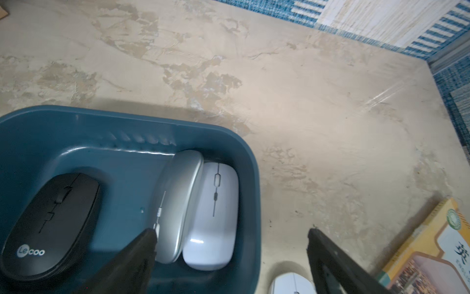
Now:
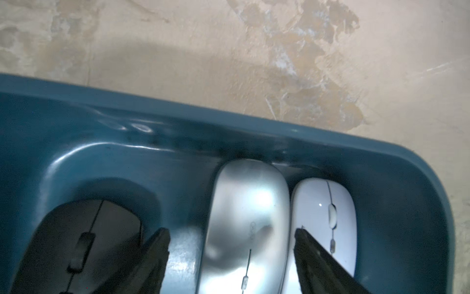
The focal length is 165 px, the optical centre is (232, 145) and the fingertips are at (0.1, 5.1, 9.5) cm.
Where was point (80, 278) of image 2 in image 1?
[60, 206]
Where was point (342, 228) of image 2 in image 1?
[224, 186]
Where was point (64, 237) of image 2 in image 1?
[56, 188]
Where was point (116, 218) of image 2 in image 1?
[85, 181]
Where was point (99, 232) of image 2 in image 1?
[74, 187]
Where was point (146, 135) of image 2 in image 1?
[110, 140]
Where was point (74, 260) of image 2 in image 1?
[58, 197]
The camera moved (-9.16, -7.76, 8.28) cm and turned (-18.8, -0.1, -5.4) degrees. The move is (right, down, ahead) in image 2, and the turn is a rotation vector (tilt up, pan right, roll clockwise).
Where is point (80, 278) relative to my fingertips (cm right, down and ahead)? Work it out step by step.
Match in image 1: (60, 206)
Lens distortion: small
With the camera's turn undone = (60, 206) rotated by (18.8, 0.1, 5.4) degrees = (66, 134)
Parallax in y = 134 - 278 = -144 px
Pixels from centre = 134 - 145 = -11 px
Depth = (focal length * move down - pixels from centre * move ahead) / parallax = (165 * (-7.76) - (-11) * 8.28) / (-144) = (-1280.4 - (-91.08)) / (-144) = -1189.32 / (-144) = 8.3 cm
Right of the camera ≈ -7.6 cm
Down from the camera ≈ 6.2 cm
From the fingertips = (right, down, depth) - fingertips = (-7.6, 6.2, 8.3) - (0.1, 5.1, 9.5) = (-7.7, 1.1, -1.2) cm
Between the fingers? no
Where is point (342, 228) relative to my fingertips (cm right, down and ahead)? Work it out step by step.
Match in image 1: (224, 186)
Lens distortion: small
With the camera's turn undone = (224, 186) rotated by (18.8, 0.1, 5.4) degrees = (223, 130)
Parallax in x = 223 - 342 = -119 px
Pixels from centre = 223 - 232 = -9 px
Depth = (focal length * move right - pixels from centre * move ahead) / parallax = (165 * (-9.16) - (-9) * 8.28) / (-119) = (-1511.4 - (-74.52)) / (-119) = -1436.88 / (-119) = 12.1 cm
Right of the camera ≈ 8.0 cm
Down from the camera ≈ 5.6 cm
From the fingertips = (right, down, depth) - fingertips = (8.0, 5.6, 12.1) - (0.1, 5.1, 9.5) = (7.9, 0.5, 2.6) cm
Between the fingers? no
